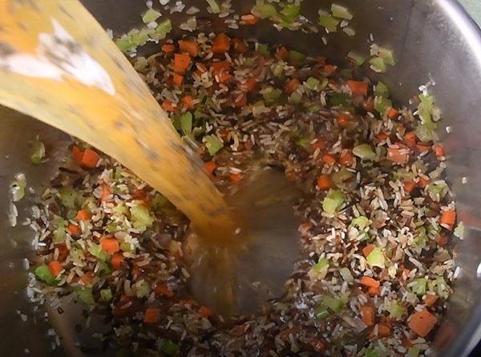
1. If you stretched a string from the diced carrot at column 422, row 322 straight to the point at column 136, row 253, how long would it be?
It's about 15.0 centimeters.
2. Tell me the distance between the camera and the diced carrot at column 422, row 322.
Estimated at 51.0 centimeters.
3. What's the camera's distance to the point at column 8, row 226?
54.1 centimeters from the camera.
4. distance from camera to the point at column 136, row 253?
About 54.9 centimeters.
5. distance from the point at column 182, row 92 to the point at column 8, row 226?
It comes to 11.7 centimeters.
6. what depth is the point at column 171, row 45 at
Around 57.4 centimeters.
